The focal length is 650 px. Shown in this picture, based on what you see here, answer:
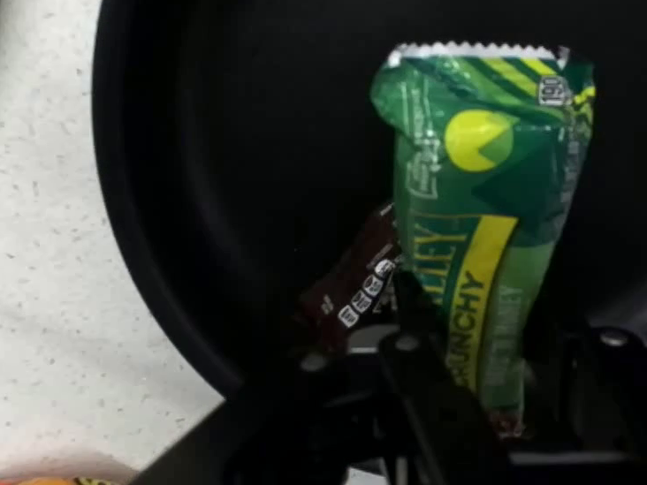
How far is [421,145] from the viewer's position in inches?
5.10

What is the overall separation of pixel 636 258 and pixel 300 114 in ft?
0.528

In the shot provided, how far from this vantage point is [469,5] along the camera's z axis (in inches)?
9.29

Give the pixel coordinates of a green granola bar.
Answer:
(493, 155)

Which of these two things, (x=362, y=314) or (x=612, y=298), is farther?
(x=612, y=298)

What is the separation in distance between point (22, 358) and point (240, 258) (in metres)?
0.119

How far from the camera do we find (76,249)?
0.283m

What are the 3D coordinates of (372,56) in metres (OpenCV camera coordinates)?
(0.019, -0.070, 0.243)

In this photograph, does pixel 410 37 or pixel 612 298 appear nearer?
pixel 410 37

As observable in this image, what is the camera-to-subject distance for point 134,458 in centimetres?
33.3

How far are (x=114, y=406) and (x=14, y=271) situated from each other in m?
0.081

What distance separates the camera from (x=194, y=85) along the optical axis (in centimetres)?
24.1

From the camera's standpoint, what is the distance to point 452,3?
9.27 inches

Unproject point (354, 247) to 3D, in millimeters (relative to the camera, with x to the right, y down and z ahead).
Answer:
(13, 2, 254)

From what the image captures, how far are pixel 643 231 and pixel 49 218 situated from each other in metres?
0.254

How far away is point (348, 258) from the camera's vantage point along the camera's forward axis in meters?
0.255

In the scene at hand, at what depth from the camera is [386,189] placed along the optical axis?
0.265m

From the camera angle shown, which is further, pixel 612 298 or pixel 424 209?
pixel 612 298
